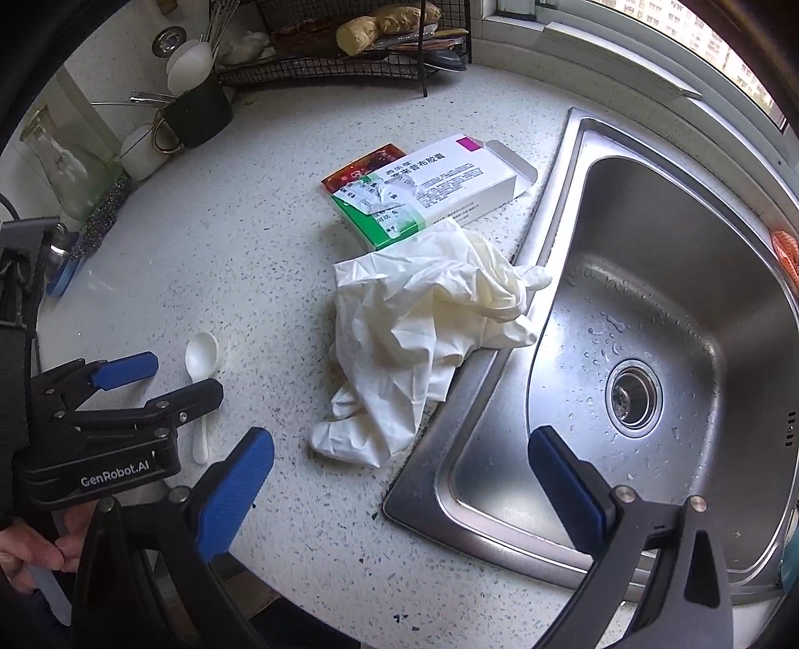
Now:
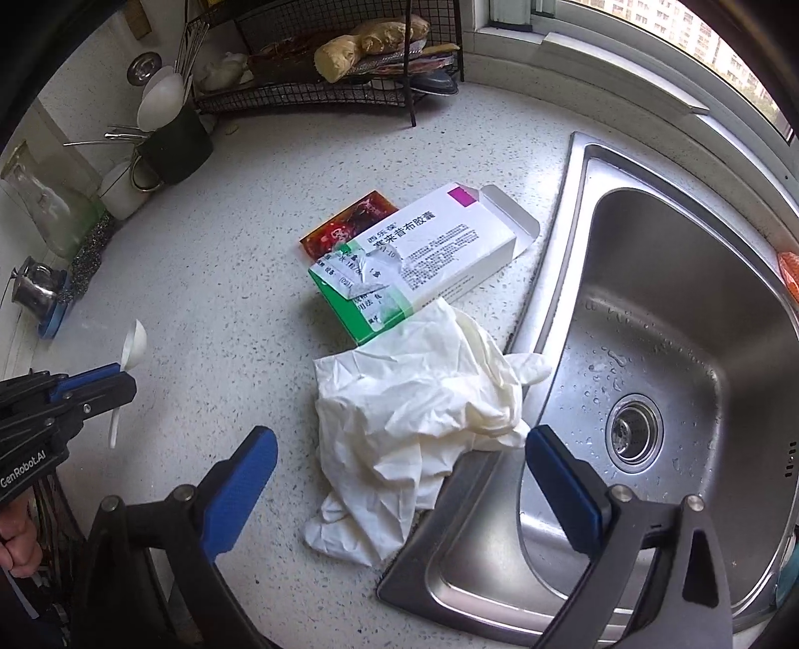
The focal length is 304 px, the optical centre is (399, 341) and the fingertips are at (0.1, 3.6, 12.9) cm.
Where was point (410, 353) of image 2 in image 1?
[423, 256]
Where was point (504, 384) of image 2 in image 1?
[508, 281]
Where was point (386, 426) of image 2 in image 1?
[406, 286]
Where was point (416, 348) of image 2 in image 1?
[428, 252]
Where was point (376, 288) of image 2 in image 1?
[393, 206]
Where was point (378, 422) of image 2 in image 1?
[398, 285]
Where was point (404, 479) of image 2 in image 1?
[419, 349]
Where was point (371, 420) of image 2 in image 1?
[391, 286]
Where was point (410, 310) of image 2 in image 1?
[423, 224]
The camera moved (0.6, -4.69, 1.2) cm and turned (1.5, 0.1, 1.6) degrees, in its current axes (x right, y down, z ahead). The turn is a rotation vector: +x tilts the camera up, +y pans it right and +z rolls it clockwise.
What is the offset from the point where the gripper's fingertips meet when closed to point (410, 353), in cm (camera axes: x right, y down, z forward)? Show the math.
In image 1: (423, 256)
Lens distortion: small
With the camera's turn undone = (423, 256) rotated by (-1.5, -0.1, -1.6) degrees = (420, 264)
Parallax in y = 264 - 353 = -89 px
Pixels from centre = 264 - 341 = -77 px
Depth = (focal length * move down - pixels from centre * move ahead) / parallax = (304 * (-4.69) - (-77) * 1.2) / (-89) = (-1425.76 - (-92.4)) / (-89) = -1333.36 / (-89) = 15.0 cm
Right of the camera = (x - centre x) * depth / focal length = (410 - 399) * 15.0 / 304 = 0.5 cm
Down from the camera = (y - centre y) * depth / focal length = (353 - 341) * 15.0 / 304 = 0.6 cm
Offset = (right, down, depth) - fingertips = (0.5, 0.6, 15.0) - (0.1, 3.6, 12.9) = (0.4, -3.0, 2.1) cm
Is that point where the fingertips would close? no
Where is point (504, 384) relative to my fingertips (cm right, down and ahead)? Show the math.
In image 1: (508, 281)
Lens distortion: small
With the camera's turn undone = (508, 281) rotated by (-1.5, -0.1, -1.6) degrees = (505, 286)
Parallax in y = 286 - 384 = -98 px
Pixels from centre = 286 - 341 = -55 px
Depth = (focal length * move down - pixels from centre * move ahead) / parallax = (304 * (-4.69) - (-55) * 1.2) / (-98) = (-1425.76 - (-66)) / (-98) = -1359.76 / (-98) = 13.9 cm
Right of the camera ~ 5.0 cm
Down from the camera ~ 2.1 cm
Offset = (right, down, depth) - fingertips = (5.0, 2.1, 13.9) - (0.1, 3.6, 12.9) = (4.9, -1.5, 1.0) cm
Is that point where the fingertips would close? maybe
